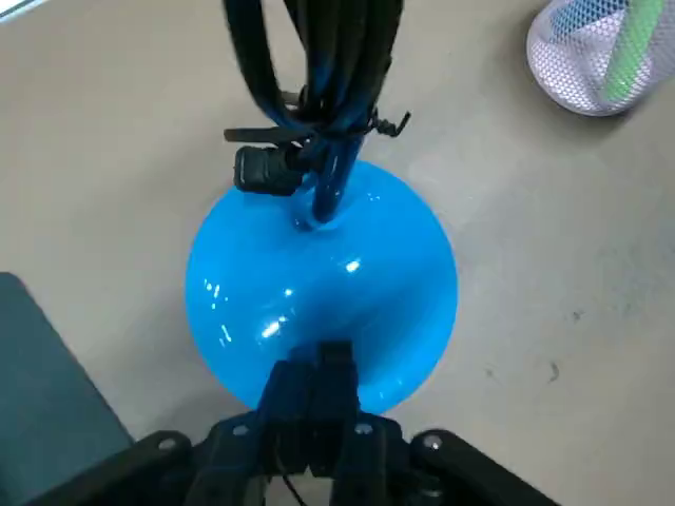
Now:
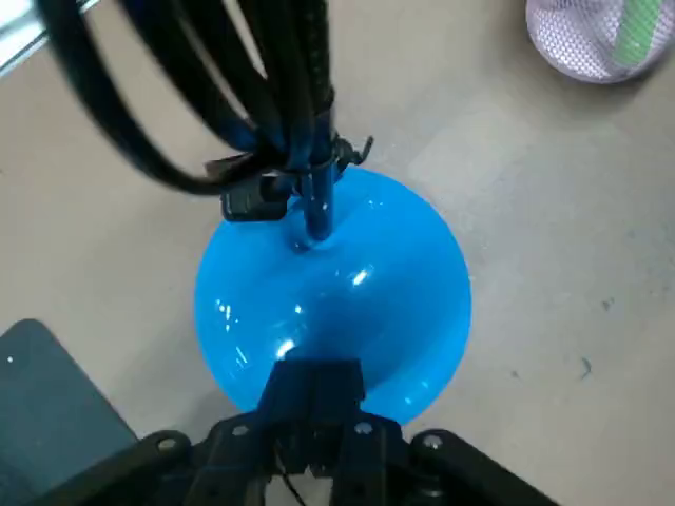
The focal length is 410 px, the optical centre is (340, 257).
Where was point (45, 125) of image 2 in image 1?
[48, 79]
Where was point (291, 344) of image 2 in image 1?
[277, 327]
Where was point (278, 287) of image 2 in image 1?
[274, 266]
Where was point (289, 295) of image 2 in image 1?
[284, 276]
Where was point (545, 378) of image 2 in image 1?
[518, 379]
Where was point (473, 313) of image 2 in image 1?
[456, 312]
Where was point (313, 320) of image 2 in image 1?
[305, 305]
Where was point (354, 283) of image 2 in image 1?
[348, 270]
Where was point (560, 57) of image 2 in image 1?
[554, 86]
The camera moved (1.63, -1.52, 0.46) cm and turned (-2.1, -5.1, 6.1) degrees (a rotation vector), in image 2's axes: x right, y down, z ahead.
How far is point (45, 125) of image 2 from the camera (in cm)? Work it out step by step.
In image 1: (48, 79)
Lens distortion: small
Without the rotation = (48, 79) rotated by (2.1, 5.1, -6.1) degrees = (79, 101)
Disparity in x = 79 - 45 = 34 px
Pixels from centre = 79 - 340 = -261 px
Depth = (focal length · move right - pixels from centre · move ahead) / disparity = (410 · 1.63 - (-261) · 0.46) / 34 = (668.3 - (-120.06)) / 34 = 788.36 / 34 = 23.2 cm
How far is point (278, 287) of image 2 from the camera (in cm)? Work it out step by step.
In image 1: (274, 266)
Lens distortion: small
Without the rotation = (274, 266) rotated by (2.1, 5.1, -6.1) degrees = (311, 256)
Disparity in x = 311 - 278 = 33 px
Pixels from centre = 311 - 340 = -29 px
Depth = (focal length · move right - pixels from centre · move ahead) / disparity = (410 · 1.63 - (-29) · 0.46) / 33 = (668.3 - (-13.34)) / 33 = 681.64 / 33 = 20.7 cm
